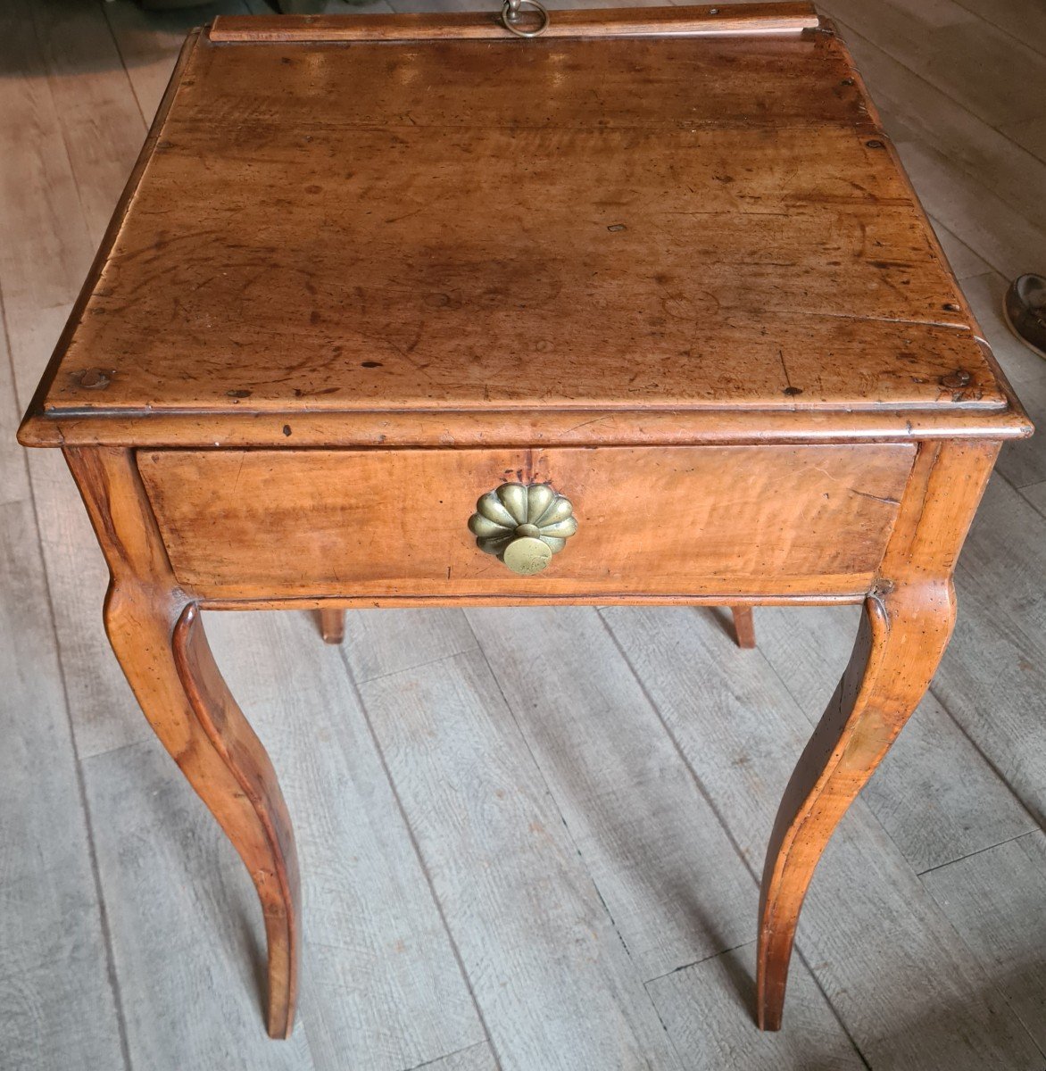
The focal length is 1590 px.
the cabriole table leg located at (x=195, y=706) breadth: 2.1 inches
